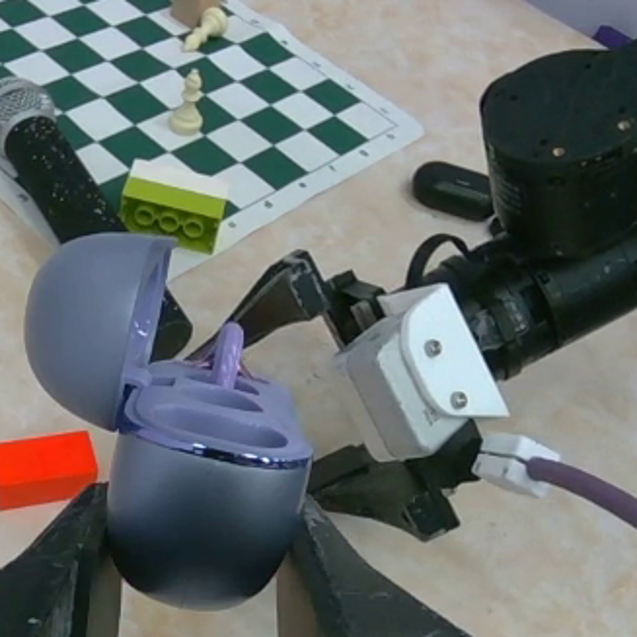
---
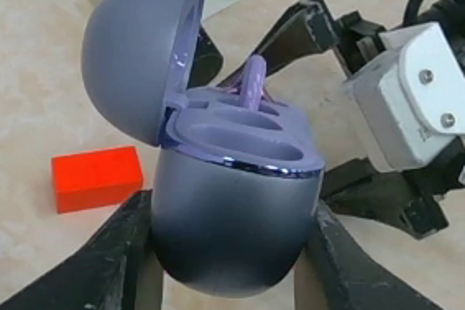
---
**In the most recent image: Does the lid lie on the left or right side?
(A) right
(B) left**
B

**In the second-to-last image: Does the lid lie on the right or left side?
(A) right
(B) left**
B

